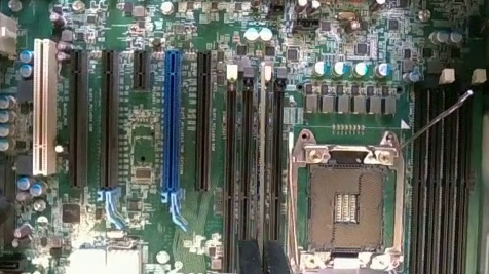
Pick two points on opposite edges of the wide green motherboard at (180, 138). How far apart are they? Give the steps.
True size ≈ 31.3 cm
Endpoints: (4, 149), (480, 122)
Size in the image = √((480 - 4)² + (149 - 122)²) = 477 px
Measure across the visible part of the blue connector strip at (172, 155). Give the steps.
True size ≈ 10.9 cm
Endpoints: (169, 50), (174, 224)
Size in the image = √((174 - 169)² + (224 - 50)²) = 174 px
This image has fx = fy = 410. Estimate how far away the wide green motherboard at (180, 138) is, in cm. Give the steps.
Depth = focal length · true size / size in the image = 410 · 31.3 / 477 = 26.9 cm
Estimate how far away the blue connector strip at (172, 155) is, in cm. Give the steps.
Depth = focal length · true size / size in the image = 410 · 10.9 / 174 = 25.7 cm
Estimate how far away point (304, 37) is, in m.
0.264
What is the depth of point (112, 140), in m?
0.259
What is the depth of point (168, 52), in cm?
25.7
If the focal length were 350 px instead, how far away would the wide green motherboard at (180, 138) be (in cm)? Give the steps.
Depth = focal length · true size / size in the image = 350 · 31.3 / 477 = 23.0 cm
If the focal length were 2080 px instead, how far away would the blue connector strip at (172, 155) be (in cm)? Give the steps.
Depth = focal length · true size / size in the image = 2080 · 10.9 / 174 = 130.3 cm
